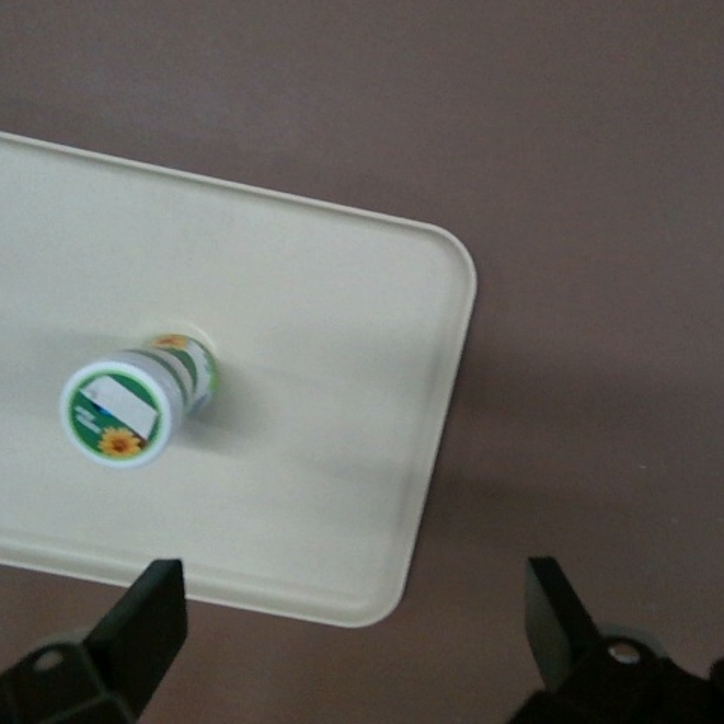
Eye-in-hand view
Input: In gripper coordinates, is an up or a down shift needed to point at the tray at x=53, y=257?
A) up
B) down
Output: A
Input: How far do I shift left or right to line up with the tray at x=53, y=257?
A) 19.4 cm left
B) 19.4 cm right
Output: A
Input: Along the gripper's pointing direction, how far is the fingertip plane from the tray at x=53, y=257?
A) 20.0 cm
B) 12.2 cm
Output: A
